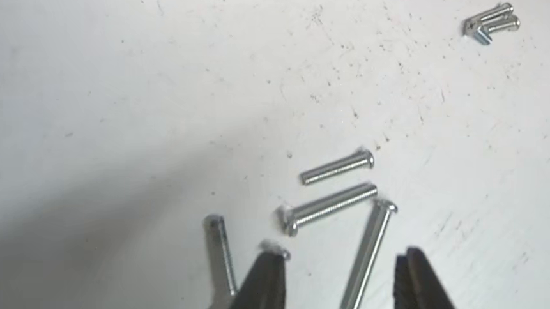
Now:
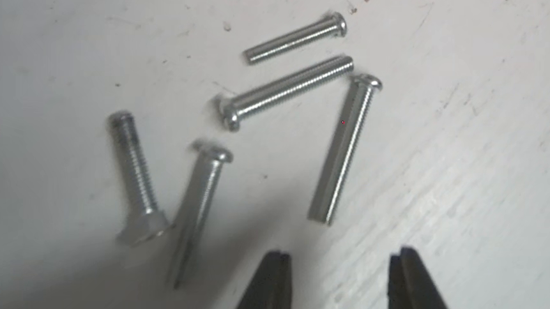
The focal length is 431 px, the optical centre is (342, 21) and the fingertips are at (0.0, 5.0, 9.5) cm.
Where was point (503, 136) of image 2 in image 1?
[485, 258]
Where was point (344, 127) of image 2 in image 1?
[368, 240]
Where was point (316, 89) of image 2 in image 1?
[349, 208]
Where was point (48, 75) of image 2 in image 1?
[168, 183]
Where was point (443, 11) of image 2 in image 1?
[442, 153]
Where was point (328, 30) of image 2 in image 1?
[360, 163]
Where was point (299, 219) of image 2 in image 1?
out of view
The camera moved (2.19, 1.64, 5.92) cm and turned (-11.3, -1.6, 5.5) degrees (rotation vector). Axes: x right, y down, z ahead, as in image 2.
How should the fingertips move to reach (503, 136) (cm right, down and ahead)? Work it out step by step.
Same point in image 1: (485, 258)
Lens distortion: small
Corrected for the turn = (485, 258) rotated by (11.3, 1.6, -5.5) degrees = (503, 145)
Shift in y = 145 - 136 = 9 px, too small to triangulate
Depth ~ 15.4 cm
Right of the camera ~ 5.8 cm
Down from the camera ~ 3.9 cm
Offset = (right, down, depth) - fingertips = (5.8, 3.9, 15.4) - (0.0, 5.0, 9.5) = (5.8, -1.1, 5.9) cm
Would closing now pinch that exact spot? no
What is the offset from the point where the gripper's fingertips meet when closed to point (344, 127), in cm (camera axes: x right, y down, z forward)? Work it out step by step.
Same point in image 1: (368, 240)
Lens distortion: small
Corrected for the turn = (368, 240) rotated by (11.3, 1.6, -5.5) degrees = (393, 138)
Shift in x = 393 - 344 = 49 px
Pixels from centre = 393 - 342 = 51 px
Depth = (focal length * move right - pixels from centre * move ahead) / shift = (431 * 2.19 - 51 * 5.92) / 49 = (943.89 - 301.92) / 49 = 641.97 / 49 = 13.1 cm
Right of the camera ~ 0.1 cm
Down from the camera ~ 3.0 cm
Offset = (right, down, depth) - fingertips = (0.1, 3.0, 13.1) - (0.0, 5.0, 9.5) = (0.1, -2.0, 3.6) cm
Would closing now pinch that exact spot? no
